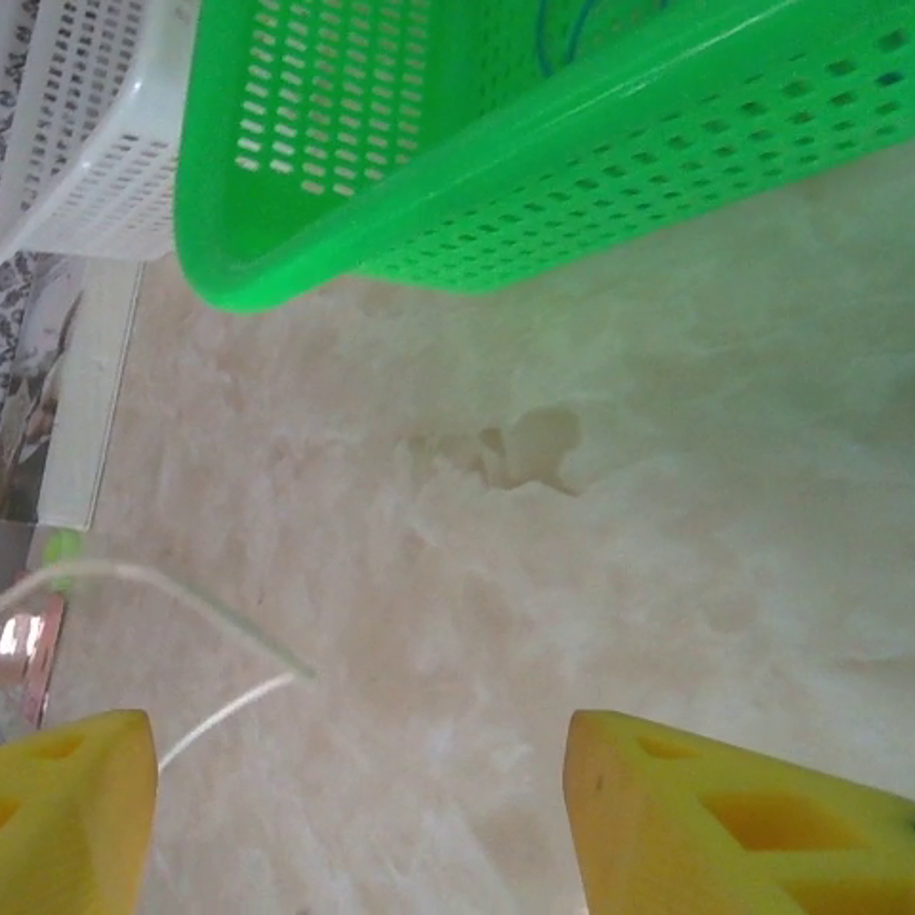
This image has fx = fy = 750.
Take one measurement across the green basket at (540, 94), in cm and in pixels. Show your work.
Actual span ≈ 19.5 cm
Opposite edges: (182, 154), (864, 154)
Span in pixels = 864 - 182 = 682 px
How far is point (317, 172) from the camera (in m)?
0.265
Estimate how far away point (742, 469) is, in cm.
18.2
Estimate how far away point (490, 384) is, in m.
0.255
